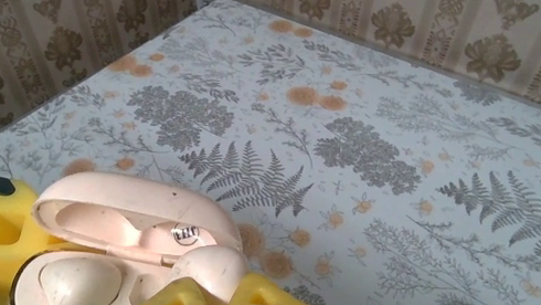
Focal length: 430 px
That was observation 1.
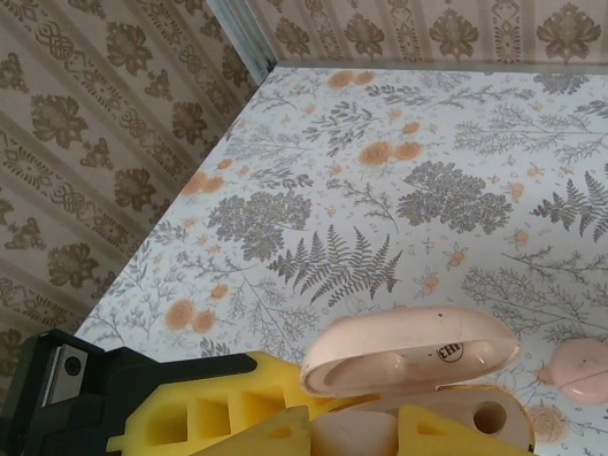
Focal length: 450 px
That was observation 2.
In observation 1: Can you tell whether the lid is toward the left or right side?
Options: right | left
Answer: left
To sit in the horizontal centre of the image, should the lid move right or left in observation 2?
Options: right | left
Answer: left
